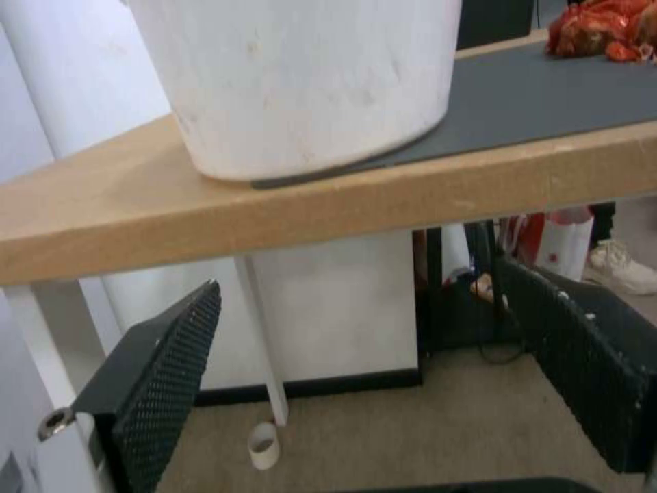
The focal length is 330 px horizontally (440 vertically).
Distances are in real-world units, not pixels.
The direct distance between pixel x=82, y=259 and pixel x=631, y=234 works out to 189.4 cm.
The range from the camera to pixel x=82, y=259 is 19.3 cm.
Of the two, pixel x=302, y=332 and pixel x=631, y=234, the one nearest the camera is pixel x=302, y=332.
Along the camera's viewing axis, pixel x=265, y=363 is 98.7 cm out.
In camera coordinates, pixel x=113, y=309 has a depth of 103.5 cm.
